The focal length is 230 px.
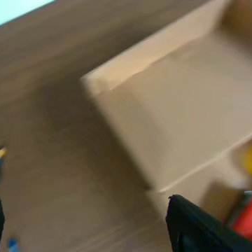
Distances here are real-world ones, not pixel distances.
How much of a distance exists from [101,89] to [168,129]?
0.281ft

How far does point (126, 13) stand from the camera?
1.276 ft

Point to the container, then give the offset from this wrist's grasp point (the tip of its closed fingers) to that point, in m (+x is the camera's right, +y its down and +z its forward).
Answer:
(179, 120), offset (0.072, -0.040, 0.159)

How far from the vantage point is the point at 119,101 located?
26.5 cm

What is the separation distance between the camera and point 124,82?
0.28 meters

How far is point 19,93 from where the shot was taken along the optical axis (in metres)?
0.35

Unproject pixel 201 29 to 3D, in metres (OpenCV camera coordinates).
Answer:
(0.090, -0.116, 0.292)

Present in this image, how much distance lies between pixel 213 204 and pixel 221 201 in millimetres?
12

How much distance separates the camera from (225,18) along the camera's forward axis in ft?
0.97

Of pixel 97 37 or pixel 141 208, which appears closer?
pixel 141 208

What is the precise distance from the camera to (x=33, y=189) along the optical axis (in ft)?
1.03

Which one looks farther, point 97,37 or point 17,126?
point 97,37

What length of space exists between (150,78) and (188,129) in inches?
2.99

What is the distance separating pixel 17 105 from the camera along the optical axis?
344mm

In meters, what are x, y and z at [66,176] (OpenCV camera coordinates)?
(-0.087, 0.074, 0.321)

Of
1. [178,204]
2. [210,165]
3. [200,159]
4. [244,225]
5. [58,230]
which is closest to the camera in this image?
[178,204]

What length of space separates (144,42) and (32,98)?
0.20 m

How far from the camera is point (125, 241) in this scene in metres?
0.30
